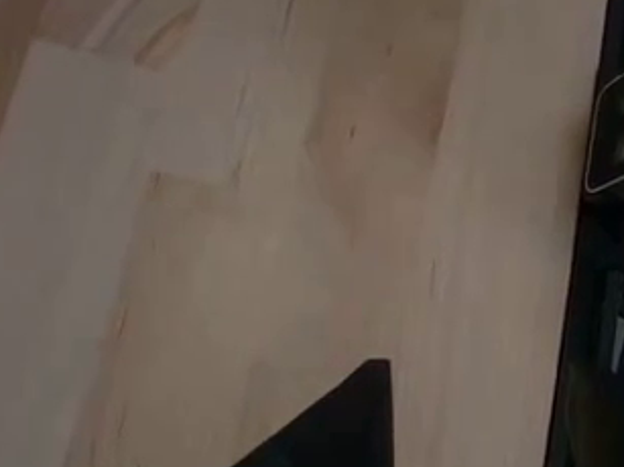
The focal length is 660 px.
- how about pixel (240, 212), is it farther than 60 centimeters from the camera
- no
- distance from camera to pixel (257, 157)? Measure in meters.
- Estimated at 0.235 meters.
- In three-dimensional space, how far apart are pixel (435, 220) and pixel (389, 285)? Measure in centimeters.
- Around 3.0 centimeters, point to point.
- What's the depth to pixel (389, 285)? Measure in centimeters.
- 22.7 centimeters.
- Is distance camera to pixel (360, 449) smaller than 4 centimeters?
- no
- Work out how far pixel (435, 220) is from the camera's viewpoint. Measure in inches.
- Around 9.2 inches.
